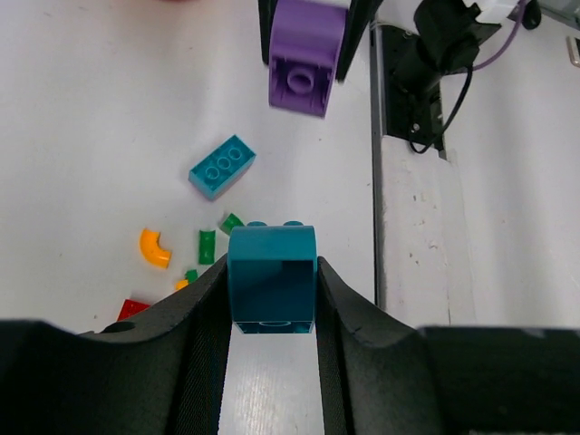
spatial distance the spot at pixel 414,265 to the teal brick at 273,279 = 0.345 metres.
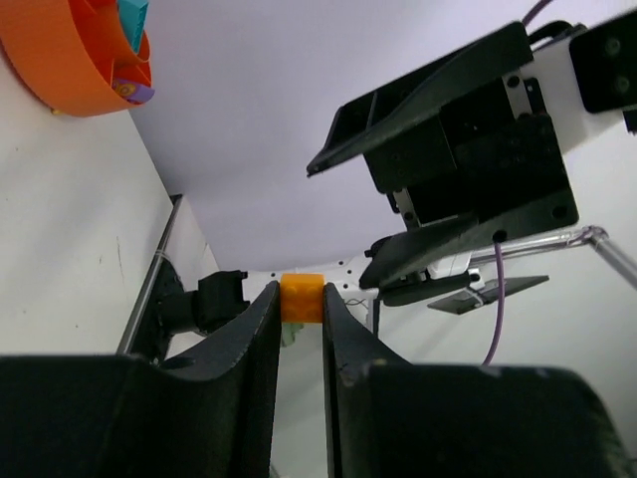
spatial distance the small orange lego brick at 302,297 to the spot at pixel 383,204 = 0.758 metres.
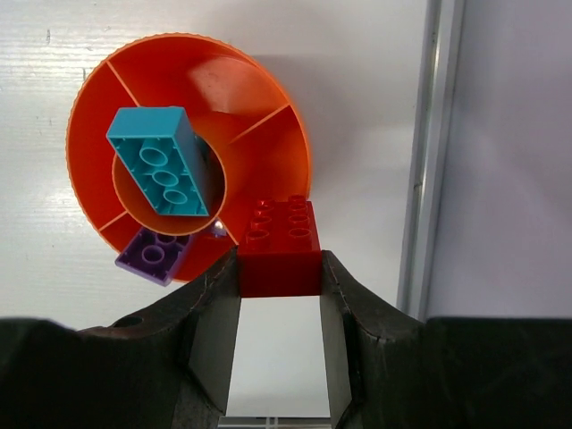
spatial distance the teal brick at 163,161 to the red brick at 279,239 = 0.069 metres.
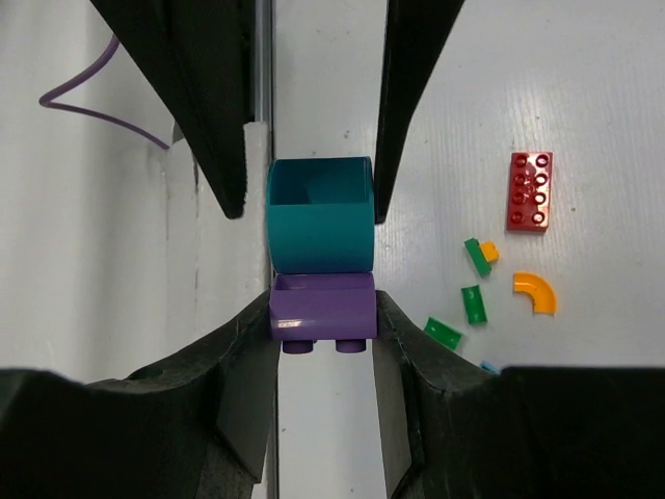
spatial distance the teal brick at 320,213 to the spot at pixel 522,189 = 0.273 metres.
